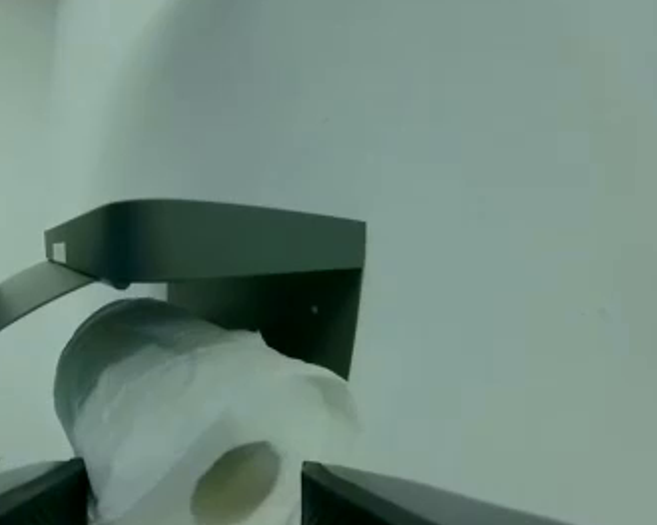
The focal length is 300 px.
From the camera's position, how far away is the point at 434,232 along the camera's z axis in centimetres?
13.0

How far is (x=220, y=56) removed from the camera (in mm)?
198

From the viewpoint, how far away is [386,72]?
0.453ft

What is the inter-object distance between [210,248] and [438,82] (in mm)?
116

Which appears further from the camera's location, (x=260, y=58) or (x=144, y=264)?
(x=260, y=58)

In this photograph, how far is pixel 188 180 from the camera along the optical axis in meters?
0.22

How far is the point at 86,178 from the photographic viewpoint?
0.39 m

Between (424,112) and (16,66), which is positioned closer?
(424,112)

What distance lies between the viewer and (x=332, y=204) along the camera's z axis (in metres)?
0.15

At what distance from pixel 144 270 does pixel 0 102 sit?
1239 millimetres

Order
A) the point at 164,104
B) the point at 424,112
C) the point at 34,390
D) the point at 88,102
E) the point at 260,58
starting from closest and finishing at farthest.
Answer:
the point at 424,112 → the point at 260,58 → the point at 164,104 → the point at 88,102 → the point at 34,390

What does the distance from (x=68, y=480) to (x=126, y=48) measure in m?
0.45

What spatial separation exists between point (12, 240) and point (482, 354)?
1164 mm

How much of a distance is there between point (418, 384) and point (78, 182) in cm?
58.6

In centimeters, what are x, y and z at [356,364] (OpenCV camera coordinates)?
(1.5, 4.8, 14.6)

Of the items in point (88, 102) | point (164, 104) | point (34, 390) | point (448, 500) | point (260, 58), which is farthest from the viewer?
point (34, 390)

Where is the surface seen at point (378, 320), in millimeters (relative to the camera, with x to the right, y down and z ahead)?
(23, 25, 141)

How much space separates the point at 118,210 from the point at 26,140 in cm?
115.8

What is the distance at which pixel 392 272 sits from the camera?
0.456 ft

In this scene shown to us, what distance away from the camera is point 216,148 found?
0.20m

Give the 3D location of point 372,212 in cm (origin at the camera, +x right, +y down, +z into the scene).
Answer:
(2.0, -2.2, 14.4)

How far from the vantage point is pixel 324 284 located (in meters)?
0.15

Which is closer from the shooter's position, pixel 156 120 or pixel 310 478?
pixel 310 478
